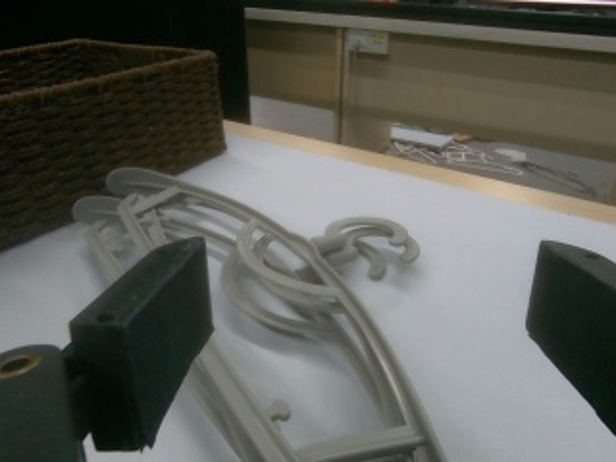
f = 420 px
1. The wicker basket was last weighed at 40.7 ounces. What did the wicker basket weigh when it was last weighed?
40.7 ounces.
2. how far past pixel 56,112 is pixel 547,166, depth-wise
159.2 cm
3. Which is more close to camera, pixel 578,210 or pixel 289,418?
Pixel 289,418
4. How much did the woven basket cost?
Can't tell from the photo.
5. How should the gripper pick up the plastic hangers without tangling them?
Grip one by its hook and lift slowly.
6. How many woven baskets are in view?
One.
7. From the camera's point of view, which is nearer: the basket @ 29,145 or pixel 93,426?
Pixel 93,426
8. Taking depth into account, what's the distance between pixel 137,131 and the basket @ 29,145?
10.3 cm
